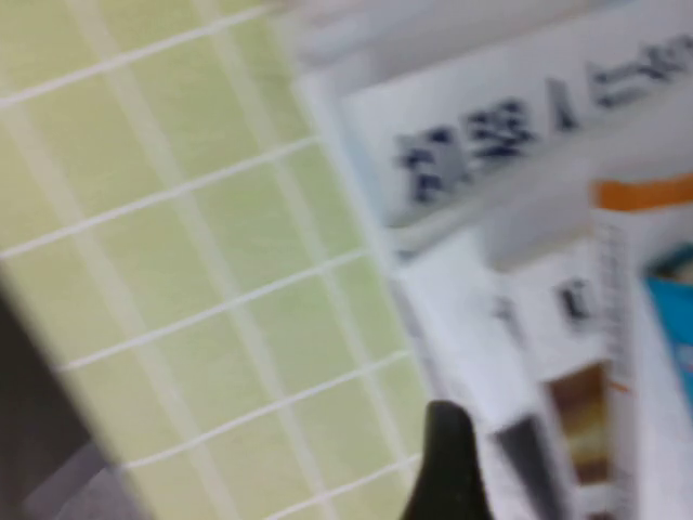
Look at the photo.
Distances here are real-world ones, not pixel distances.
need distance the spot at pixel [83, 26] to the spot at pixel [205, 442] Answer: 0.196 m.
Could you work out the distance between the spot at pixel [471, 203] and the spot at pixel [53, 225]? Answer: 0.184 m.
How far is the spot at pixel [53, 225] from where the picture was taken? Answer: 0.282 m.
